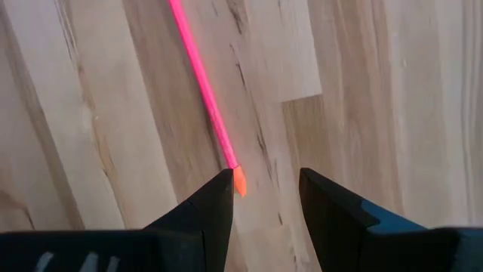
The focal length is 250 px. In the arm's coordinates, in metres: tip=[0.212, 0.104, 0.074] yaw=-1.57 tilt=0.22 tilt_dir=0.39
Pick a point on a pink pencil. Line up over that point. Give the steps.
Pink pencil: pixel (201, 75)
Spot straight below the gripper: (268, 143)
Gap right in the picture ≈ -0.051 m
Gap up in the picture ≈ 0.052 m
Picture right, in the arm's axes = (cos(yaw), sin(yaw)) = (cos(-1.57), sin(-1.57)) = (0.001, -1.000)
Picture up, in the arm's axes = (-sin(yaw), cos(yaw)) = (1.000, 0.001)
Move = gap right × picture right + gap up × picture up = -0.051 × (0.001, -1.000) + 0.052 × (1.000, 0.001) = (0.052, 0.051) m
Target = tip + move = (0.212, 0.104) + (0.052, 0.051) = (0.264, 0.155) m
Distance to move = √(0.052² + 0.051²) = 0.073 m
Already lined up (within 0.02 m)? 0.073 ≥ 0.02, so no
